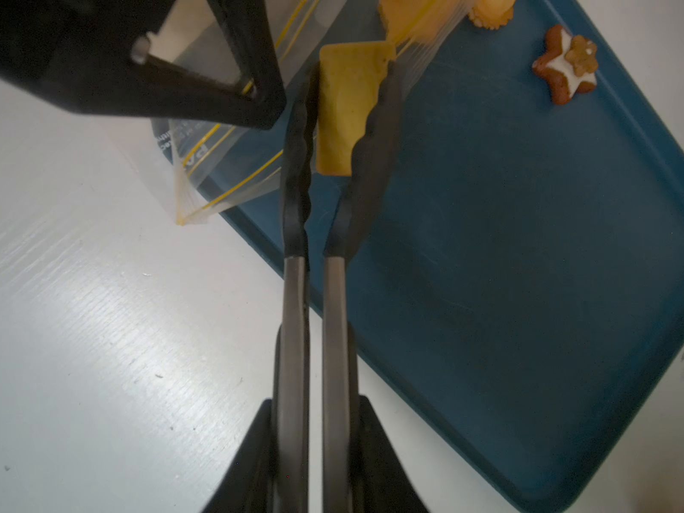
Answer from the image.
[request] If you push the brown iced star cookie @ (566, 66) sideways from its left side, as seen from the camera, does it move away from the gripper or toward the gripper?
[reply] away from the gripper
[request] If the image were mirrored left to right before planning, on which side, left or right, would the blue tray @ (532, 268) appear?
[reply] left
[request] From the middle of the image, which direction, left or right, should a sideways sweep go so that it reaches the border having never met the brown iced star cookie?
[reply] left
